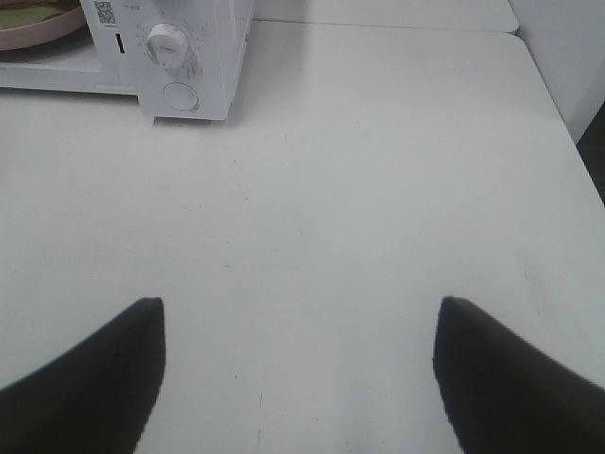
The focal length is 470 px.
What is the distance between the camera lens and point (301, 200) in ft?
1.548

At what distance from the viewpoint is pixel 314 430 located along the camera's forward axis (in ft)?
1.099

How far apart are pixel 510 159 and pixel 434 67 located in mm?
178

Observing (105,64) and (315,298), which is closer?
(315,298)

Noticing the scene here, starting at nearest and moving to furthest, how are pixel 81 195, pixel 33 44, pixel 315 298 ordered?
pixel 315 298 < pixel 81 195 < pixel 33 44

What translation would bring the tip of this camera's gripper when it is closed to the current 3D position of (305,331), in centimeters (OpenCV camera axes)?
(0.3, 6.8, 26.1)

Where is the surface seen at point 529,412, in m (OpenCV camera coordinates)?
(0.038, 0.034, 0.079)

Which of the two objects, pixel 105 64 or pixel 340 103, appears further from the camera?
pixel 340 103

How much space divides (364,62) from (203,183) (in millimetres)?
289

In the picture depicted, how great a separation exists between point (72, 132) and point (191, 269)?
0.234 m

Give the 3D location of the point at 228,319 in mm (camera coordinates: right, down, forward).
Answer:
(-60, 90, 387)

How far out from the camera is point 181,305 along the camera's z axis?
15.52 inches

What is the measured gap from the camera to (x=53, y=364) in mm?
82

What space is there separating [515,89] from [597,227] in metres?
0.222

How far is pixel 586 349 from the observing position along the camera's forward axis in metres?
0.381

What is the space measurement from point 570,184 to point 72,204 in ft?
1.658

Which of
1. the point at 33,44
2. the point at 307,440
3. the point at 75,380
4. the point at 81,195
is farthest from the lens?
the point at 33,44

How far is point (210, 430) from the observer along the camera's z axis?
333 mm

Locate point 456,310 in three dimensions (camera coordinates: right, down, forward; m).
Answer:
(0.035, 0.023, 0.108)

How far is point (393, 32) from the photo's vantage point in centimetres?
67.9

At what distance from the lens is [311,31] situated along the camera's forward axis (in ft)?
2.210

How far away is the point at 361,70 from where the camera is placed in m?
0.618

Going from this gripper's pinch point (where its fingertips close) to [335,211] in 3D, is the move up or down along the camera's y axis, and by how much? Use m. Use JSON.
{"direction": "up", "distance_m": 0.029}

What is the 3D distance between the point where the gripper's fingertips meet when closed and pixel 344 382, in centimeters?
25.8

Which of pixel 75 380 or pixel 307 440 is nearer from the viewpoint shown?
pixel 75 380

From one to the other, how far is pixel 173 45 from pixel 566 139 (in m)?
0.440

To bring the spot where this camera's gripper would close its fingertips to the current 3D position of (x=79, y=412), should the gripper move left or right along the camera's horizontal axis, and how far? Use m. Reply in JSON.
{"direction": "left", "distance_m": 0.035}
